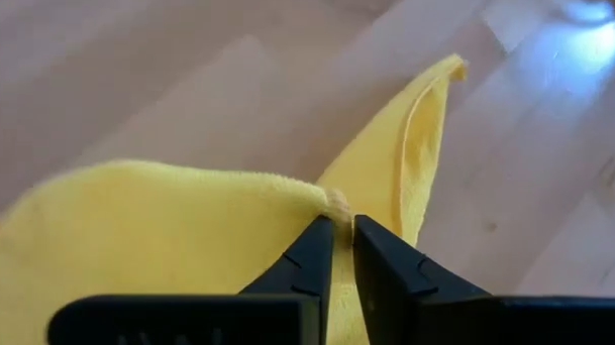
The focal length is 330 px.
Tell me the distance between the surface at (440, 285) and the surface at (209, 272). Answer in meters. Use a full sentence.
Taking depth into account, the surface at (440, 285) and the surface at (209, 272) are 0.131 meters apart.
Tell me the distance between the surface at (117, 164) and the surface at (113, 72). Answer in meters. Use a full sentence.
Taking depth into account, the surface at (117, 164) and the surface at (113, 72) are 0.066 meters apart.
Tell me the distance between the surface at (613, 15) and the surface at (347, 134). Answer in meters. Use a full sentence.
Taking depth into account, the surface at (613, 15) and the surface at (347, 134) are 0.332 meters apart.
